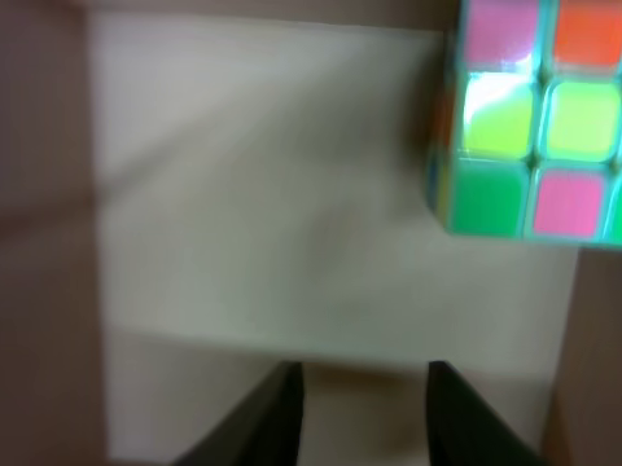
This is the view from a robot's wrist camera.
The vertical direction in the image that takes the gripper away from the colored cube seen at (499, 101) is down.
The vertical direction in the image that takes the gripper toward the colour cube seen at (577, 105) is up.
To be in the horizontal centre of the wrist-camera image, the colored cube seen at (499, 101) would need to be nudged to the left.
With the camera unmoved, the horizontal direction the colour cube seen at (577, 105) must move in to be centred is left.
